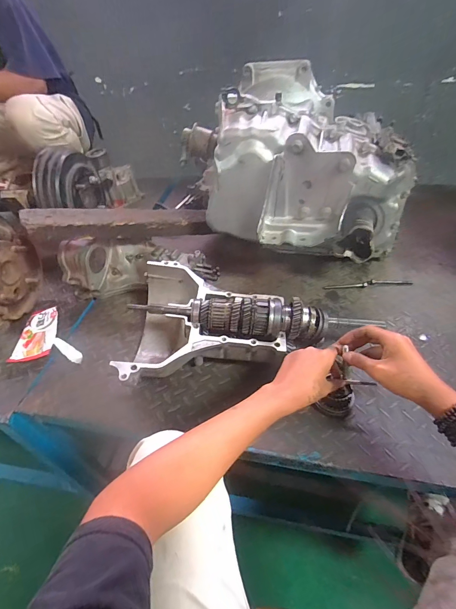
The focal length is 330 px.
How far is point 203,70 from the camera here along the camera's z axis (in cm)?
204.2

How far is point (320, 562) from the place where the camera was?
0.910m

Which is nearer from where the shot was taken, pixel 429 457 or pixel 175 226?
pixel 429 457

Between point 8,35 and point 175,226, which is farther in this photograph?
point 8,35

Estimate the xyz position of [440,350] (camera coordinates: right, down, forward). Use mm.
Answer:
(428, 94, 653)

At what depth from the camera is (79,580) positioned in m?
0.259

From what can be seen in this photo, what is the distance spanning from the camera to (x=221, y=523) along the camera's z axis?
0.429 metres

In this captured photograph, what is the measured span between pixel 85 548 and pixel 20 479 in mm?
985

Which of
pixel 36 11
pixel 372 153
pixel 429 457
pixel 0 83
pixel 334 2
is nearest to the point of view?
pixel 429 457

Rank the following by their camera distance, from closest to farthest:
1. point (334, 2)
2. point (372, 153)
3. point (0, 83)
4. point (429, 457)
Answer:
point (429, 457)
point (372, 153)
point (0, 83)
point (334, 2)

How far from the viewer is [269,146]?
658mm

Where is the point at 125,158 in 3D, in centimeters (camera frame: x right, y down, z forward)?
(-75.7, -106.3, 247.3)

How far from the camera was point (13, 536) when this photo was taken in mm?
1002

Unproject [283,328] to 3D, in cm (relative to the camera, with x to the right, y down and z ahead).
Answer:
(10.1, 4.5, 59.8)

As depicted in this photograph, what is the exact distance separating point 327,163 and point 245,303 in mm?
305

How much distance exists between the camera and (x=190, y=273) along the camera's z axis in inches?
27.19

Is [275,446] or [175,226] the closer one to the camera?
[275,446]

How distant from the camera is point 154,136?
7.737 ft

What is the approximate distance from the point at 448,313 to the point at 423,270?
15.5cm

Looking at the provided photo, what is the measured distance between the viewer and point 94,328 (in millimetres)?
775

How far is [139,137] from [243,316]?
2238 mm

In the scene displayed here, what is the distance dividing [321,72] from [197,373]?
76.90 inches

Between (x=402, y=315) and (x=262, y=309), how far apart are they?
37.1cm
